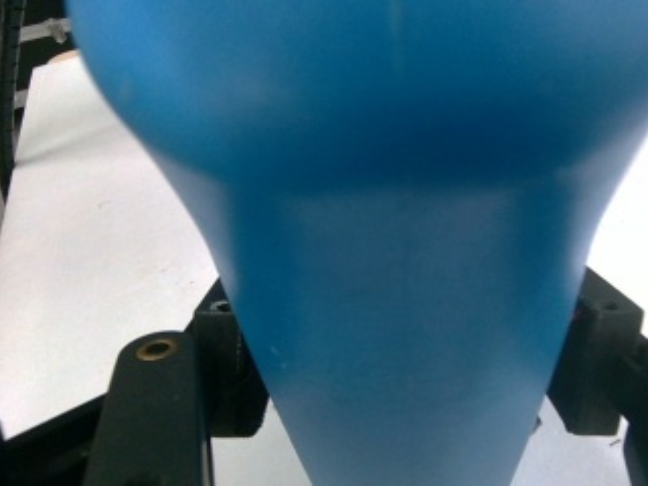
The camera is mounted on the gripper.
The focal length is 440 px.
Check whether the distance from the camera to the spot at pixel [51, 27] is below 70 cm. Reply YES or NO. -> NO
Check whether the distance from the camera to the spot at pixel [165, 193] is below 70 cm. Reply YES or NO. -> YES
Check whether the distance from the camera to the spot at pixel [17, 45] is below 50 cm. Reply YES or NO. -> YES
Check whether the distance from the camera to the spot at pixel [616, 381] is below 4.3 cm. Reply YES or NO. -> NO
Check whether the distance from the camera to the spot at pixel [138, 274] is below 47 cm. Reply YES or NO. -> YES
